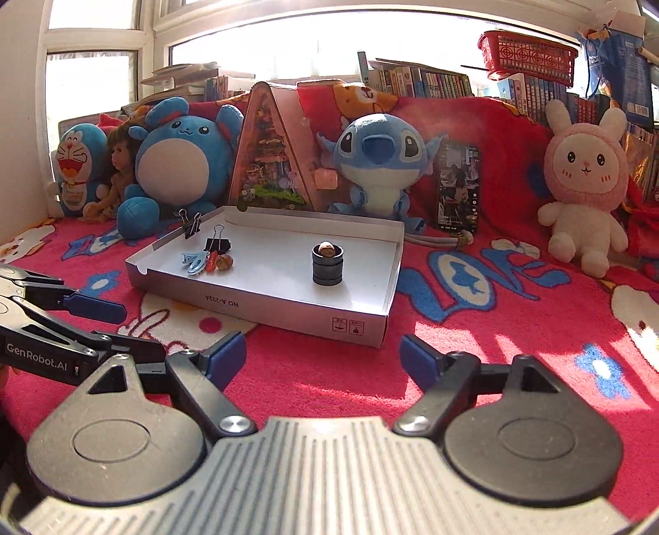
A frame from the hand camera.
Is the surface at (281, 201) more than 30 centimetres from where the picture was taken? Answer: Yes
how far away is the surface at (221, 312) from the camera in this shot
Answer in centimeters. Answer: 28.3 centimetres
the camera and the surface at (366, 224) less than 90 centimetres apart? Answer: Yes
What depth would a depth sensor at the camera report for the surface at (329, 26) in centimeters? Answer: 64.1 centimetres
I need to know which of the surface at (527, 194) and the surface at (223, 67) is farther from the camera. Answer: The surface at (223, 67)
